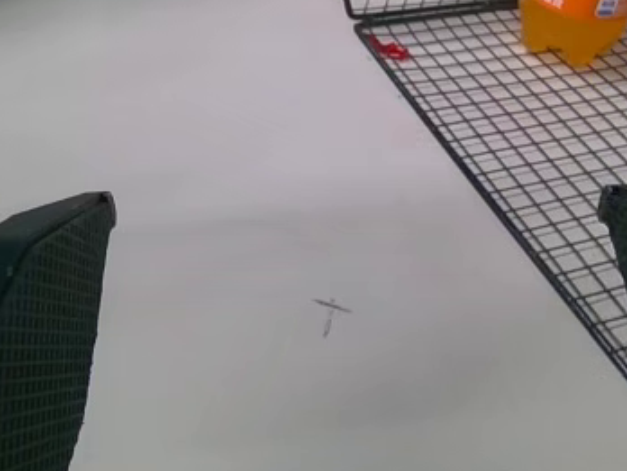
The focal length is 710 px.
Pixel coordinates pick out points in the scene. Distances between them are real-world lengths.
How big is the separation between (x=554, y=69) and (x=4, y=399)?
15.54 inches

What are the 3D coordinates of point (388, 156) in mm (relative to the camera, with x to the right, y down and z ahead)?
(35, -38, 337)

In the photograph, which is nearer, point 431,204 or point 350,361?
point 350,361

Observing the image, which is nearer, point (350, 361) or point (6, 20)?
point (350, 361)

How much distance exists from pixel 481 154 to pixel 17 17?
0.886ft

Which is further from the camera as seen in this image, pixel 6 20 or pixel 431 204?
pixel 6 20

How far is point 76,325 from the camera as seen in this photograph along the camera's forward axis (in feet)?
0.280

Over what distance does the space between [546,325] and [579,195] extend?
82 millimetres

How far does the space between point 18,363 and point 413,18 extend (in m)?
0.398

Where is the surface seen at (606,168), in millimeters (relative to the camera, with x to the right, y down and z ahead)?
(141, -33, 346)

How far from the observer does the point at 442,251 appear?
0.973 ft

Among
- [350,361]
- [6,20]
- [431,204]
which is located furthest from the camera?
[6,20]

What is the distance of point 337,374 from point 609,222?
0.515ft

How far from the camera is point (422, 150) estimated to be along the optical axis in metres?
0.342

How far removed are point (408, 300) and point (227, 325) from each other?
0.069m

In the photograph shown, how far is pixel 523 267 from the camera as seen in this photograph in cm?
29.5

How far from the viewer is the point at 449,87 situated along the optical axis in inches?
15.10

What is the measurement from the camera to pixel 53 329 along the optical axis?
0.078 meters

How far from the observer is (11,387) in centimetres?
6.8

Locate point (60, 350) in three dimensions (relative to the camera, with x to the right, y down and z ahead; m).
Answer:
(-0.028, 0.013, 0.080)

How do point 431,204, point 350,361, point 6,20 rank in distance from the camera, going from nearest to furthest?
point 350,361 → point 431,204 → point 6,20

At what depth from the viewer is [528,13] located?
0.401 metres

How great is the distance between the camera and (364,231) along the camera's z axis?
29.9 cm
